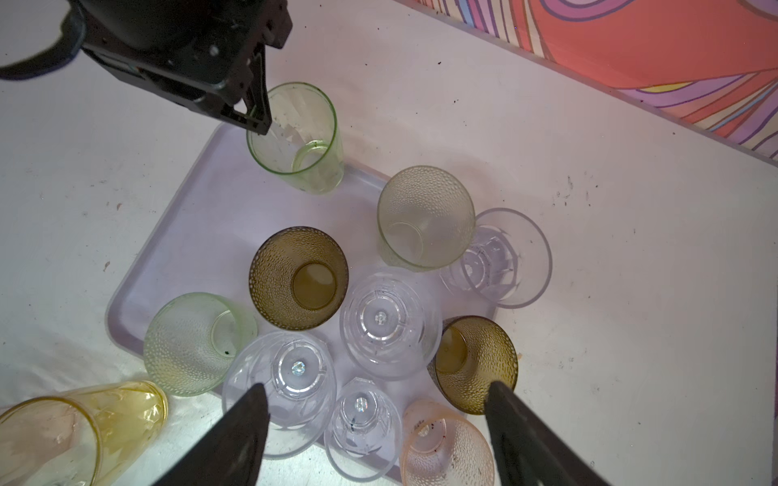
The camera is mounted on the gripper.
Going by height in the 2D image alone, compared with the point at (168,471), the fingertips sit higher.
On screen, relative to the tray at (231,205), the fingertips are lower.
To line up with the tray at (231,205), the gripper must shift left.
